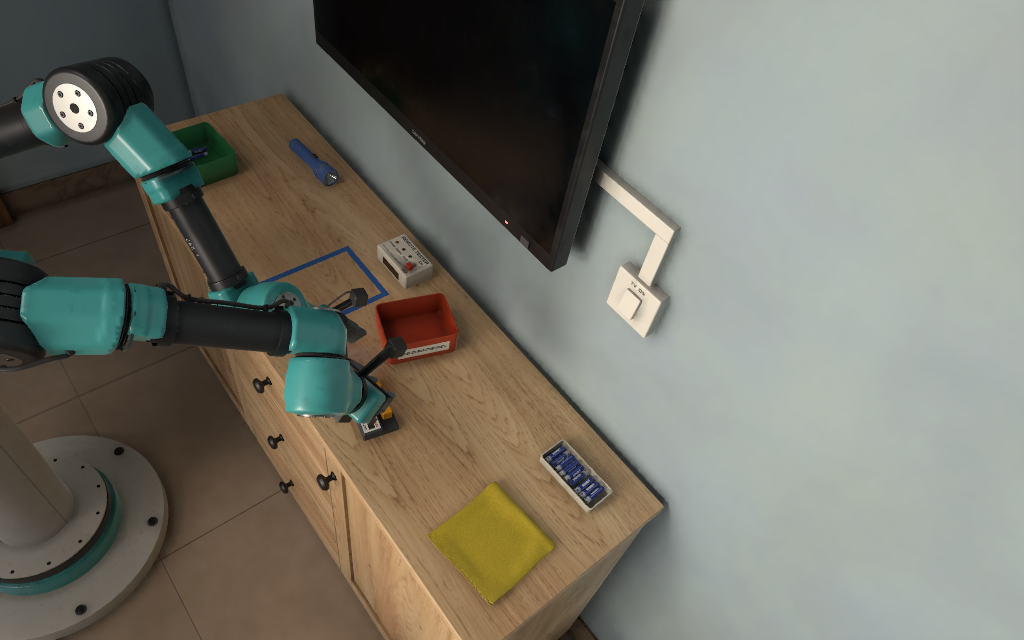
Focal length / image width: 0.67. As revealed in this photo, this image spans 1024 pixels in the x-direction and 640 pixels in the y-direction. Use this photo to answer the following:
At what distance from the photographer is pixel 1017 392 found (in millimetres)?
675

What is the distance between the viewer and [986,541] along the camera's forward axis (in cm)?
77.1

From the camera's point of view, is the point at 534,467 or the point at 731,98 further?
the point at 534,467

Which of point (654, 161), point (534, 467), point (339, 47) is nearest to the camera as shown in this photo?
point (654, 161)

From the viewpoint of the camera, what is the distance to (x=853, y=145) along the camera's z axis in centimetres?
69.9

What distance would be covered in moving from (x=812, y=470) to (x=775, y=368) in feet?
0.500

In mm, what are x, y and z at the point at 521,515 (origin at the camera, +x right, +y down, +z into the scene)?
(16, 329, 1168)

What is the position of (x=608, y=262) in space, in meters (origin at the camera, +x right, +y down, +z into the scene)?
(0.150, -0.089, 1.081)

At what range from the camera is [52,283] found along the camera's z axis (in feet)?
2.515

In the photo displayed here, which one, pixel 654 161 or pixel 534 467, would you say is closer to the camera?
pixel 654 161

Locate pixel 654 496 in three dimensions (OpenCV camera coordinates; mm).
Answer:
(253, 314, 1235)

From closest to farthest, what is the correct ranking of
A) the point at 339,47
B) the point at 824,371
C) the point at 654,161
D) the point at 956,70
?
the point at 956,70, the point at 824,371, the point at 654,161, the point at 339,47

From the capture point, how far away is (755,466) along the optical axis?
1.015 metres

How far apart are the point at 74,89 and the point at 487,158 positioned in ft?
1.913

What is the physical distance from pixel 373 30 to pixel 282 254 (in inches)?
20.25

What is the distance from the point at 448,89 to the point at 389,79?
186mm

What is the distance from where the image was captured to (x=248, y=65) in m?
1.964

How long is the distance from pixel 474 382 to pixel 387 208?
509 mm

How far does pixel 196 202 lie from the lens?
1.061m

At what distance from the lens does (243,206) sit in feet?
5.045

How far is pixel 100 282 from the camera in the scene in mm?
788

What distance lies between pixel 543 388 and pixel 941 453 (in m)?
0.712

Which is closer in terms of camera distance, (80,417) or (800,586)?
(800,586)
